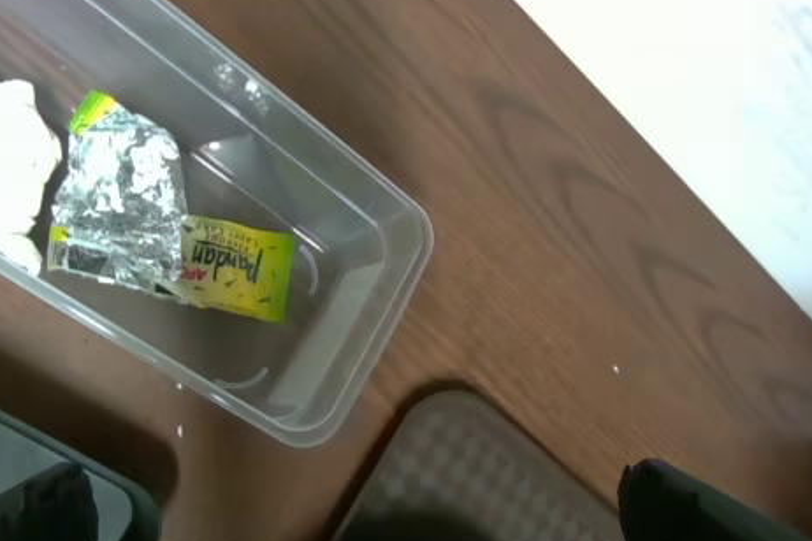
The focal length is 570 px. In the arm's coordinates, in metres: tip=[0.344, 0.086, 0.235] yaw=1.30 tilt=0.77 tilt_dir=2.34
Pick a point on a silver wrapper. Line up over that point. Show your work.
Silver wrapper: pixel (122, 195)
Spot straight below the gripper: (155, 427)
Error right in the picture ≈ -0.028 m
Error up in the picture ≈ 0.120 m
Picture right, in the arm's axes = (cos(yaw), sin(yaw)) = (cos(1.30), sin(1.30)) = (0.267, 0.964)
Picture up, in the arm's axes = (-sin(yaw), cos(yaw)) = (-0.964, 0.267)
Move = error right · picture right + error up · picture up = -0.028 · (0.267, 0.964) + 0.120 · (-0.964, 0.267) = (-0.123, 0.005) m
New position = tip + move = (0.344, 0.086) + (-0.123, 0.005) = (0.221, 0.091) m
Distance to move = √((-0.123)² + 0.005²) = 0.123 m
Already lined up (within 0.02 m)? 0.123 ≥ 0.02, so no
